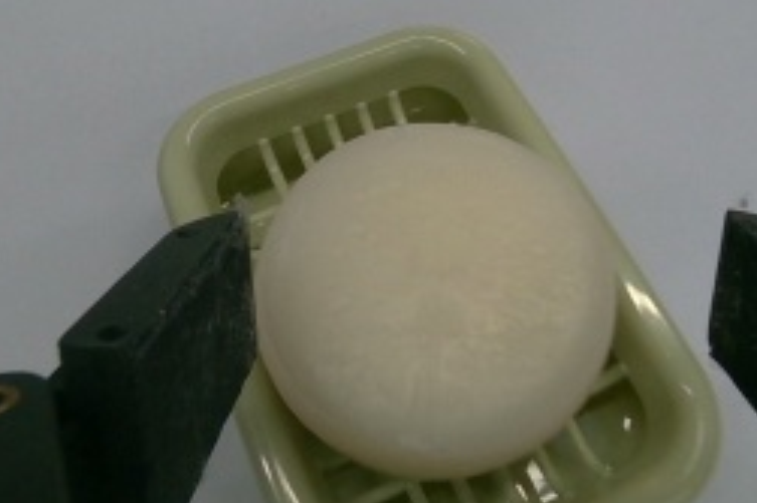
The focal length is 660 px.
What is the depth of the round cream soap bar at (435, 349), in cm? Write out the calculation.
Actual span: about 6.6 cm
Edges: (435, 124), (435, 477)
Span in pixels = 477 - 124 = 353 px
Depth = focal length * actual span / span in pixels = 660 * 6.6 / 353 = 12.3 cm
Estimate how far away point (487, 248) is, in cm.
11.8
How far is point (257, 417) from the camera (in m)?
0.120
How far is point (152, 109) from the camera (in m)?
0.188
